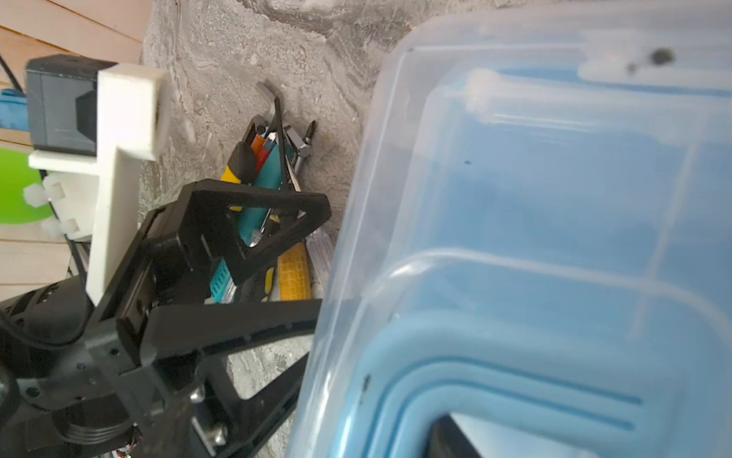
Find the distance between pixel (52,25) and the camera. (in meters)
roughly 0.444 m
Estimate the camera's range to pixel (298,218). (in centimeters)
roughly 23.4 cm
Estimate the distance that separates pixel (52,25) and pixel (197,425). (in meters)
roughly 0.586 m
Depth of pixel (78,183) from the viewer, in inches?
roughly 5.4 in
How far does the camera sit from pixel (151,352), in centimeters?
roughly 11.2 cm
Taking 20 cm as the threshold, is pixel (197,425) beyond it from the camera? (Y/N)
N
